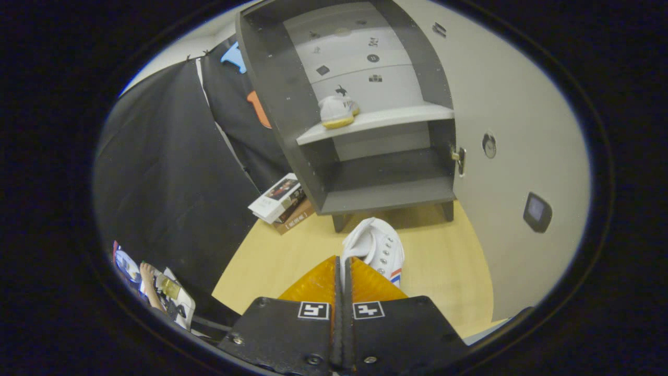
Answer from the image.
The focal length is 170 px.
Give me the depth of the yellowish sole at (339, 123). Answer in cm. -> 29.7
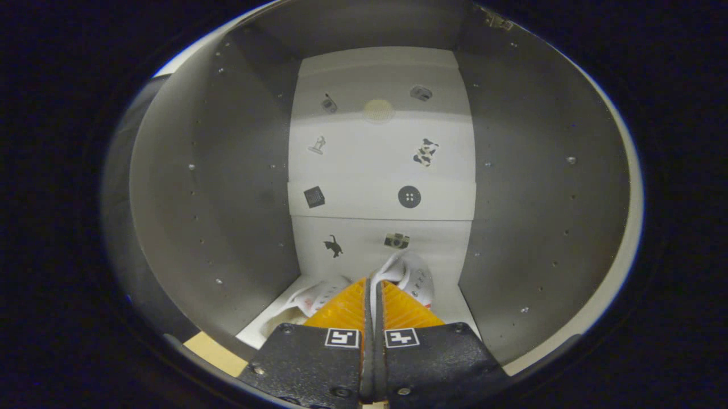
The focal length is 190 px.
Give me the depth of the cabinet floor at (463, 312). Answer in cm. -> 23.7
